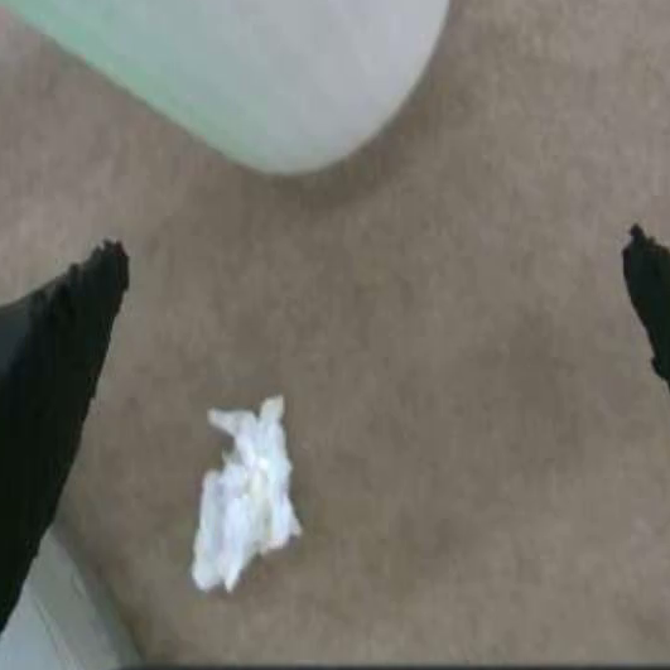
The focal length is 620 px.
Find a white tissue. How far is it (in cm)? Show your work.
Pixel: (250, 520)
Edges: (202, 489), (288, 497)
Apparent size = sqrt((288 - 202)**2 + (497 - 489)**2) = 86 px
Actual size ~ 6.1 cm
Distance from the camera = focal length * actual size / apparent size = 620 * 6.1 / 86 = 44.0 cm
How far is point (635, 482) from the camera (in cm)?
38.8
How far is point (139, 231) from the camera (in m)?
0.498
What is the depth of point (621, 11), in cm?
47.7
